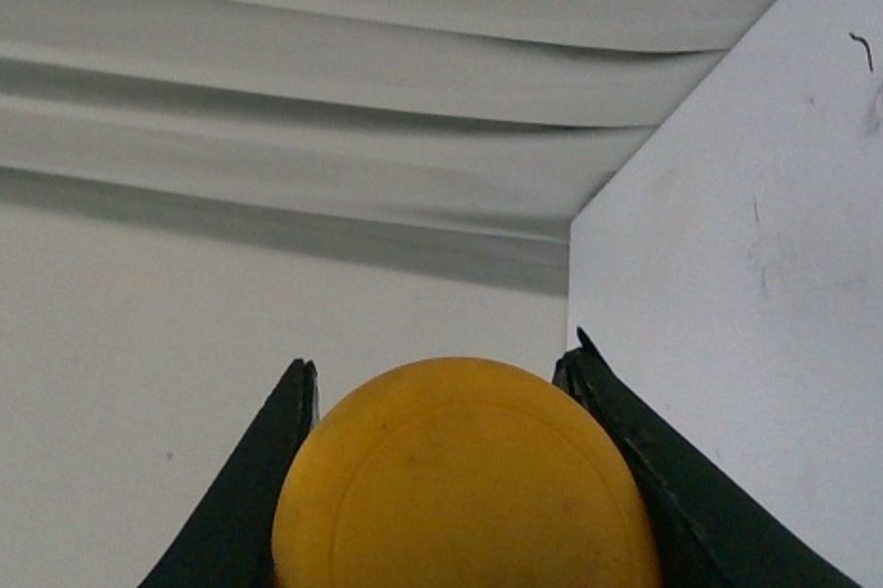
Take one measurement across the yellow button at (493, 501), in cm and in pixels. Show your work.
Physical size ≈ 3.6 cm
Opposite edges: (280, 501), (640, 501)
Apparent size = 640 − 280 = 360 px
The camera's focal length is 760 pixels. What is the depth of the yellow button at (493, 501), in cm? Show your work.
Distance = focal length × physical size / apparent size = 760 × 3.6 / 360 = 7.6 cm
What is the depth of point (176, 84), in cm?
64.1
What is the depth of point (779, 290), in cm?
46.9
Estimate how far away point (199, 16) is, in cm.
54.6
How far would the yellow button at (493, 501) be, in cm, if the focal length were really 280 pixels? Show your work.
Distance = focal length × physical size / apparent size = 280 × 3.6 / 360 = 2.8 cm
